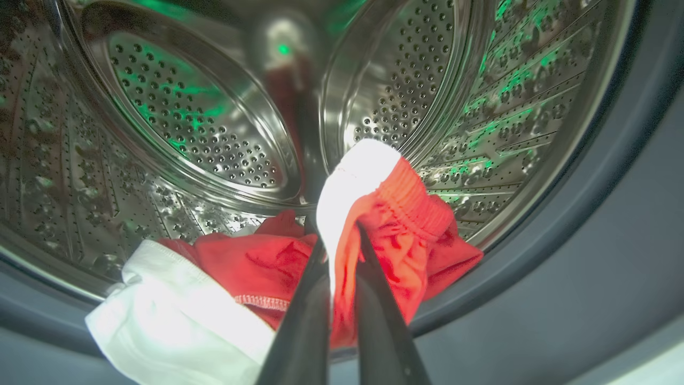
the spot at (294, 76) depth (from camera):
35 cm.
the spot at (454, 368) distance to camera:
14 cm.
lens-to-spot at (514, 371) distance:
12 cm.
